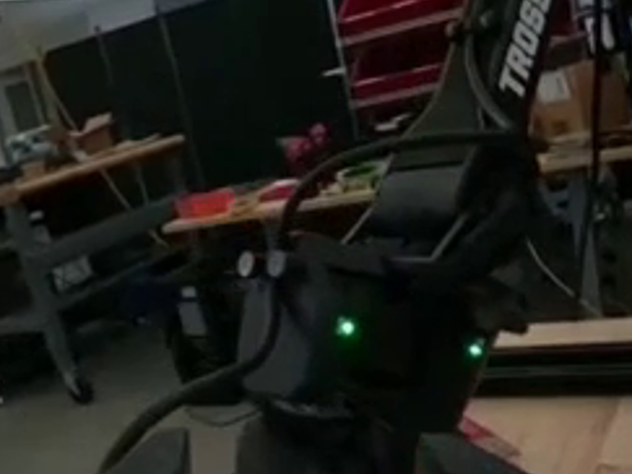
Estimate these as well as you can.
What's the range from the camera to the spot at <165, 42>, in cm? Somewhere near 510.6 centimeters.
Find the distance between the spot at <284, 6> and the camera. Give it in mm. The spot at <284, 6> sits about 4995 millimeters away.
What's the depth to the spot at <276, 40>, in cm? It's 497.6 centimeters away.
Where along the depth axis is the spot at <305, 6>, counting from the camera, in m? Depth: 4.981 meters.
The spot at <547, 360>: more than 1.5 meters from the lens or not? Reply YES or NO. NO
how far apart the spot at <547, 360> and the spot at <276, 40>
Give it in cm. It's about 438.2 centimeters.
